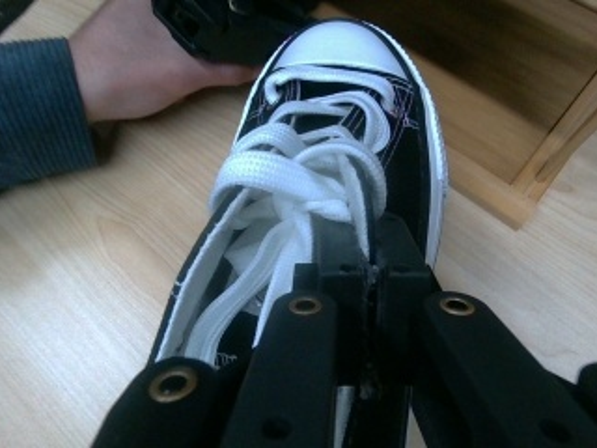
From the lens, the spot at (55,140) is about 0.247 meters away.
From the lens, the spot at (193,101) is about 0.315 meters away.
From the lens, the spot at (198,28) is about 0.222 meters away.
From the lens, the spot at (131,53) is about 0.238 meters away.
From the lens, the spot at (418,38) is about 0.321 meters away.
